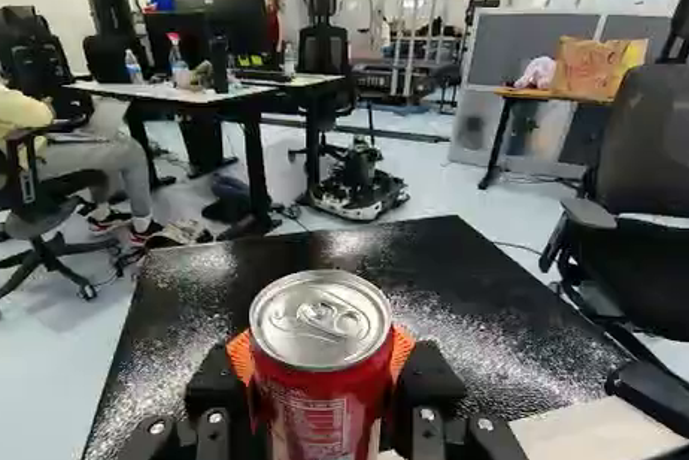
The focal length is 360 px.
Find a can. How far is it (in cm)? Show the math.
Position in the image: (319, 323)
Endpoints: (258, 393), (389, 382)
Size in the image = √((389 − 258)² + (393 − 382)²) = 131 px
True size ≈ 4.9 cm
Depth = focal length × true size / size in the image = 360 × 4.9 / 131 = 13.5 cm
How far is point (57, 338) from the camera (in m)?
1.476
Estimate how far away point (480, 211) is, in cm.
249.8
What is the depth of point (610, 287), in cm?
101.5
